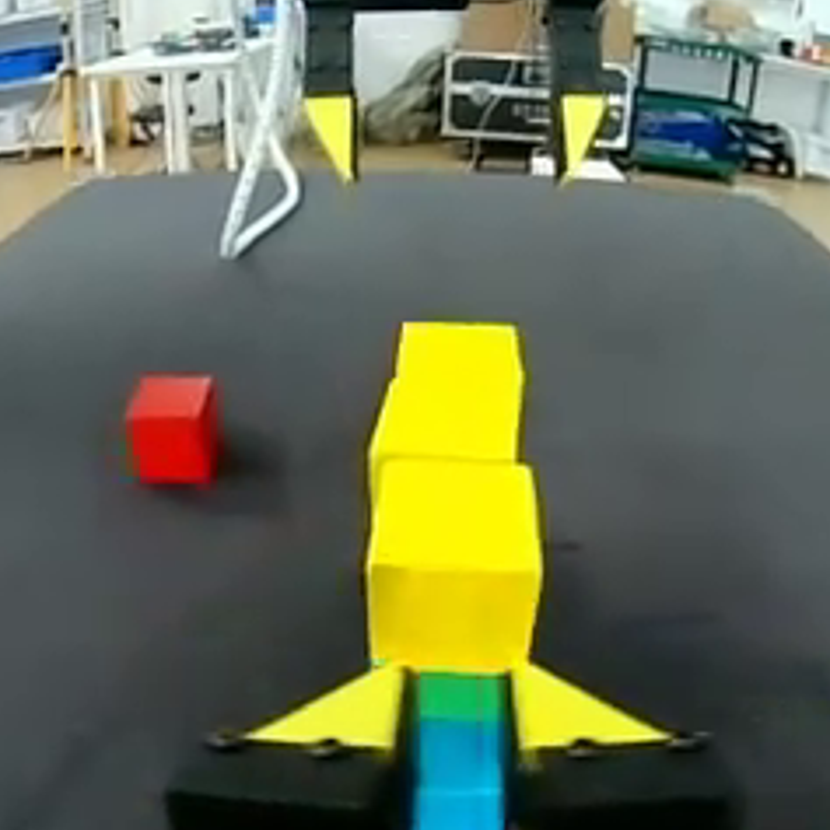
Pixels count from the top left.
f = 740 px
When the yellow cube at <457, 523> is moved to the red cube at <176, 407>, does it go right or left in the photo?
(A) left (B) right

(A) left

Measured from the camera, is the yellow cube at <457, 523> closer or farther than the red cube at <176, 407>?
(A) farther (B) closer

(B) closer

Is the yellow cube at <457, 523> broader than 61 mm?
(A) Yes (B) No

(B) No

